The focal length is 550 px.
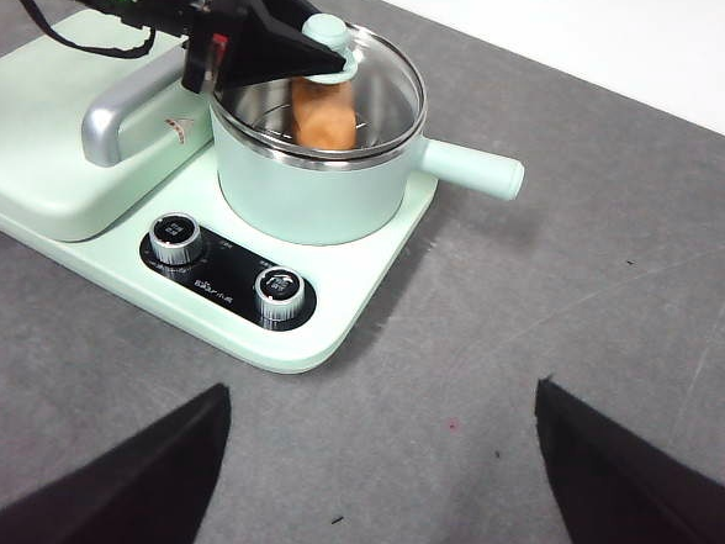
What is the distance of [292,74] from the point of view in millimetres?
366

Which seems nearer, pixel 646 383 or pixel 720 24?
pixel 646 383

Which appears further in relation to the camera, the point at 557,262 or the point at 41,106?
the point at 557,262

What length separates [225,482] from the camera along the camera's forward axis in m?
0.367

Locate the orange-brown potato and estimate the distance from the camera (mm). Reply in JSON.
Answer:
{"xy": [326, 114], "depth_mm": 398}

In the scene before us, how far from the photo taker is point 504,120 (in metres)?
0.645

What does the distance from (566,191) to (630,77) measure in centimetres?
23.7

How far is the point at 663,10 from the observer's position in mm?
638

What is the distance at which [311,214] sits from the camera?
1.307 feet

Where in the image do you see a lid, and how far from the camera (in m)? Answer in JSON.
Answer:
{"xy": [390, 90], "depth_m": 0.428}

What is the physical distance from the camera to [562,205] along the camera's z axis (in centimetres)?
57.1

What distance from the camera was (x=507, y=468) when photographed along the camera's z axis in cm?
39.7

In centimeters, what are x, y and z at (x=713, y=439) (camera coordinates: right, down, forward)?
(27.6, 13.2, 43.1)

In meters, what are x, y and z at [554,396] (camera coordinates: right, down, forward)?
(0.038, 0.025, 0.109)

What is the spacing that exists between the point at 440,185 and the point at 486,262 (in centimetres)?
10.2

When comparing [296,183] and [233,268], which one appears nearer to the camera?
[296,183]

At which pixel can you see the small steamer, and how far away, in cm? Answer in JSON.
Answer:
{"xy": [310, 189], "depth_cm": 37.8}

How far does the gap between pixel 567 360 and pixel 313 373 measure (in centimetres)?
21.0

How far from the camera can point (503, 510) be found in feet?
1.243

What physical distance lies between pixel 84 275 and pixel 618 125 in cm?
60.4
